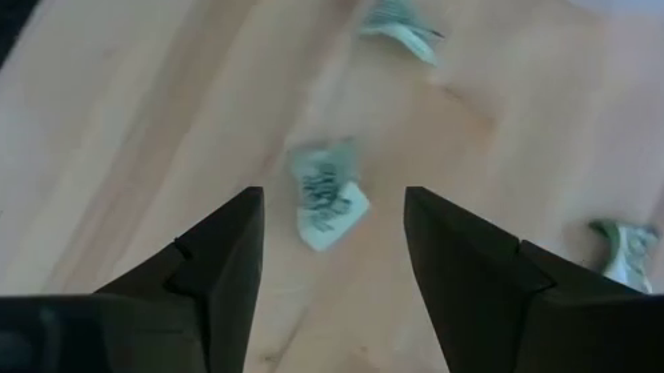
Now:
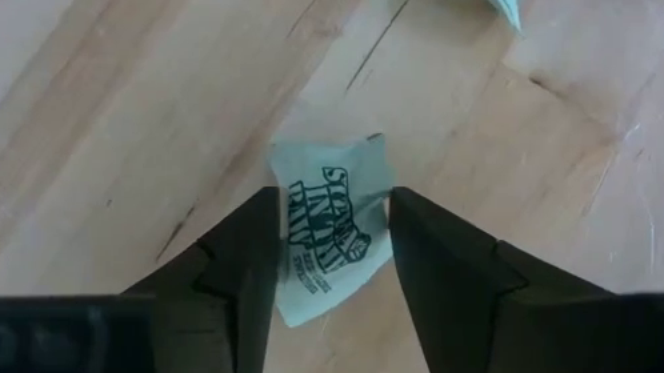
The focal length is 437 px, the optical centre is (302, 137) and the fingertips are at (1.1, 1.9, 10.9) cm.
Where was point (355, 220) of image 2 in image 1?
[338, 193]
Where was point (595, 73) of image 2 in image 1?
[482, 84]
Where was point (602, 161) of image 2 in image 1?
[487, 138]
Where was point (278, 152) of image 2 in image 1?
[290, 156]
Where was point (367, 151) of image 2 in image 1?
[345, 149]
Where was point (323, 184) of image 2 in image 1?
[319, 174]
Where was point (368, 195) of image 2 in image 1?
[346, 177]
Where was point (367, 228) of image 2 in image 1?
[347, 196]
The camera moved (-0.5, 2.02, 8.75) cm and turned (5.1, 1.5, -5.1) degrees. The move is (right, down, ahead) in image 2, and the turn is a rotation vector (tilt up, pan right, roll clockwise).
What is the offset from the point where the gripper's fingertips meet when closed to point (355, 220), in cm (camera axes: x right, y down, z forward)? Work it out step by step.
In image 1: (338, 193)
Lens distortion: small
With the camera's turn undone = (338, 193) rotated by (-5.1, -1.5, 5.1) degrees = (320, 235)
Shift in x = 320 − 355 = -35 px
Pixels from centre = 320 − 302 = 18 px
Depth = (focal length × move right − pixels from centre × move ahead) ÷ shift = (437 × (-0.5) − 18 × 8.75) ÷ (-35) = (-218.5 − 157.5) ÷ (-35) = -376 ÷ (-35) = 10.7 cm
Right of the camera = (x − centre x) × depth ÷ focal length = (355 − 302) × 10.7 ÷ 437 = 1.3 cm
Down from the camera = (y − centre y) × depth ÷ focal length = (220 − 137) × 10.7 ÷ 437 = 2.0 cm
From the fingertips = (right, down, depth) − fingertips = (1.3, 2.0, 10.7) − (1.1, 1.9, 10.9) = (0.2, 0.1, -0.2) cm
Is that point where the fingertips would close? yes
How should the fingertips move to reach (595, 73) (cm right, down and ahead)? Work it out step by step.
In image 1: (482, 84)
Lens distortion: small
With the camera's turn undone = (482, 84) rotated by (-5.1, -1.5, 5.1) degrees = (470, 139)
Shift in x = 470 − 595 = -125 px
Pixels from centre = 470 − 302 = 168 px
Depth = (focal length × move right − pixels from centre × move ahead) ÷ shift = (437 × (-0.5) − 168 × 8.75) ÷ (-125) = (-218.5 − 1470) ÷ (-125) = -1688.5 ÷ (-125) = 13.5 cm
Right of the camera ≈ 9.2 cm
Down from the camera ≈ -2.0 cm
From the fingertips = (right, down, depth) − fingertips = (9.2, -2.0, 13.5) − (1.1, 1.9, 10.9) = (8.1, -3.9, 2.6) cm
Is that point where the fingertips would close? no
